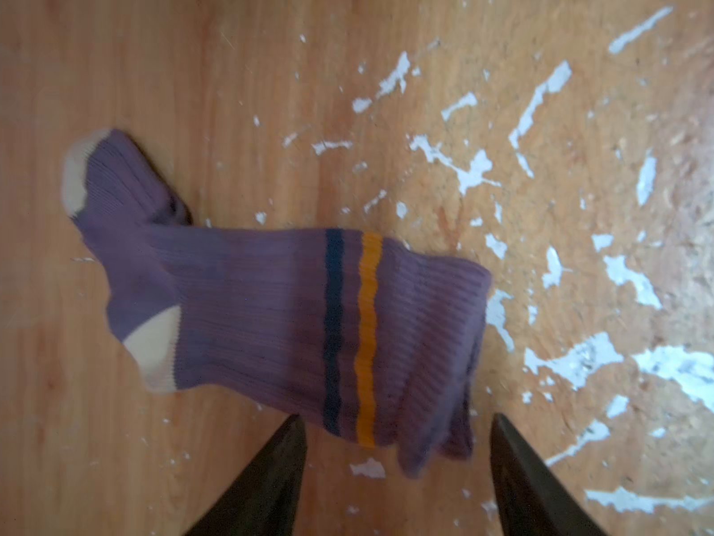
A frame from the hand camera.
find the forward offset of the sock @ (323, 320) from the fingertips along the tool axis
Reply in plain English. 56 millimeters from the fingertips.
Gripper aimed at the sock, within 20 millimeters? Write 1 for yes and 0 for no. 0
